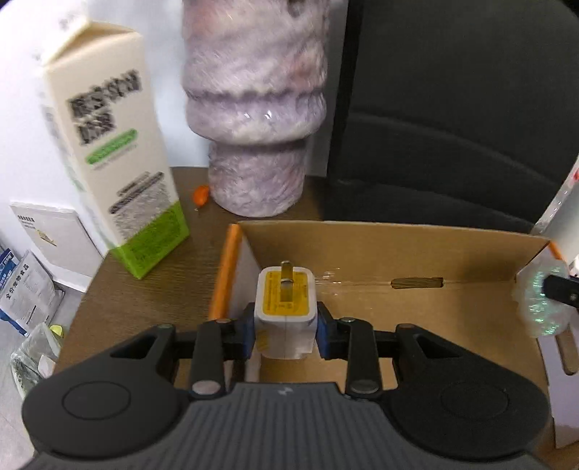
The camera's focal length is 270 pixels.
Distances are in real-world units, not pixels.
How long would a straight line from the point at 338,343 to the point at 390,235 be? 11.7 cm
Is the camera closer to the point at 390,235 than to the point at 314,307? nope
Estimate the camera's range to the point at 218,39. 14.3 cm
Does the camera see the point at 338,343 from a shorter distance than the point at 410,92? yep
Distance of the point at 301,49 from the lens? 16.0 cm
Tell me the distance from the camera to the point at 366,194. 24.0 cm
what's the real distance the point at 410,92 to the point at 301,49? 8.8 cm
